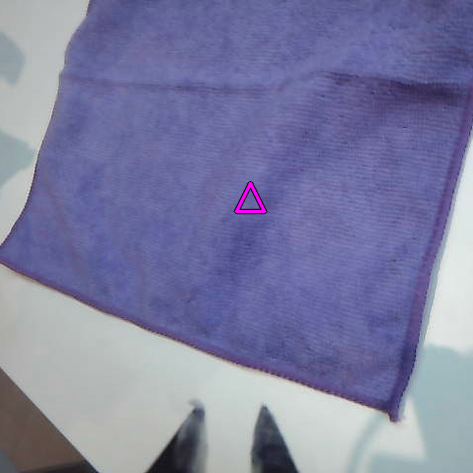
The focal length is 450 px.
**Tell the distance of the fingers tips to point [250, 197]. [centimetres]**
16 centimetres

